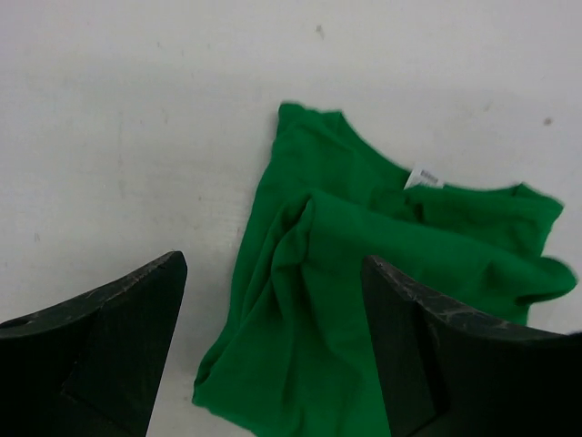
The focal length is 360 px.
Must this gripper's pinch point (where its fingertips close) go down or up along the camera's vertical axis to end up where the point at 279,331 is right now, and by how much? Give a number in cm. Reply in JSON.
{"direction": "down", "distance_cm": 4.5}

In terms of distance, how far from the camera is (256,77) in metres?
0.274

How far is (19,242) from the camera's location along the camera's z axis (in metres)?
0.241

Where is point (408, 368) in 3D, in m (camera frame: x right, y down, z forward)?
(0.032, 0.038, 0.092)

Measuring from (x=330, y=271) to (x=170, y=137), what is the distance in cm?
15.3

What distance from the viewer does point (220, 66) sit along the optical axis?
0.890 feet

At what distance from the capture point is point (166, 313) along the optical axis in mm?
129

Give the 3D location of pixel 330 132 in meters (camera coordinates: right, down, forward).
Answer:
(0.032, -0.062, 0.248)

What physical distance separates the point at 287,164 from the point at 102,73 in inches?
6.10

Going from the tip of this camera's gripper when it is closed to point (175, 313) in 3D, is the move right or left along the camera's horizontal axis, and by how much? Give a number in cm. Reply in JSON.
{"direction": "left", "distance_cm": 3.7}

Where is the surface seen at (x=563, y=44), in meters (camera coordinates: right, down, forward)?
(0.244, -0.155, 0.309)

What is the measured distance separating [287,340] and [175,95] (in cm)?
19.3

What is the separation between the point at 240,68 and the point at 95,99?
0.359ft

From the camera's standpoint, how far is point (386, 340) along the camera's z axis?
111mm

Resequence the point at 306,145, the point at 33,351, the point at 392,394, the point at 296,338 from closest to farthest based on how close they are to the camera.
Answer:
1. the point at 33,351
2. the point at 392,394
3. the point at 296,338
4. the point at 306,145

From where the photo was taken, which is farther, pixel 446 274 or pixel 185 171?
pixel 185 171

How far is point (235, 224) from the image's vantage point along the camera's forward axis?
0.259 m

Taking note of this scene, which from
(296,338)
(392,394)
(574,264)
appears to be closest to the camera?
(392,394)

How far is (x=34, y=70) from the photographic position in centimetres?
25.6

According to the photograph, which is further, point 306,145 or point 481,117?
point 481,117

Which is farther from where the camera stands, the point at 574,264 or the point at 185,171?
the point at 574,264

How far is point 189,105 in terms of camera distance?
265 millimetres

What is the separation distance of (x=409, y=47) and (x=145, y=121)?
218 millimetres

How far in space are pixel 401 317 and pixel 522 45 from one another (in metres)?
0.322

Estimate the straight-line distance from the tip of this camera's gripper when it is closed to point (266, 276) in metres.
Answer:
0.063

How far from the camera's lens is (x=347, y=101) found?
11.01 inches

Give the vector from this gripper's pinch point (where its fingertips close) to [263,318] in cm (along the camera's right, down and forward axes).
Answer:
(-0.6, 3.7, 5.1)
